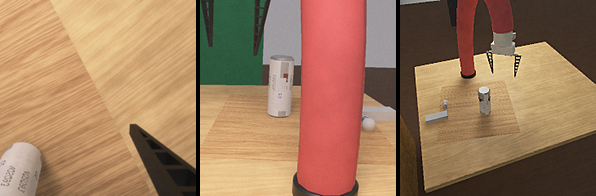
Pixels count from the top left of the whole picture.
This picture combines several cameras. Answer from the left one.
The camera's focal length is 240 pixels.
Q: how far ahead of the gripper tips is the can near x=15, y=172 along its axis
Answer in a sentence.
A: It's 0.077 m.
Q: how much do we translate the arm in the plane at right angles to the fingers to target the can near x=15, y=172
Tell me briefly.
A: Approximately 0.050 m to the left and 0.080 m down.
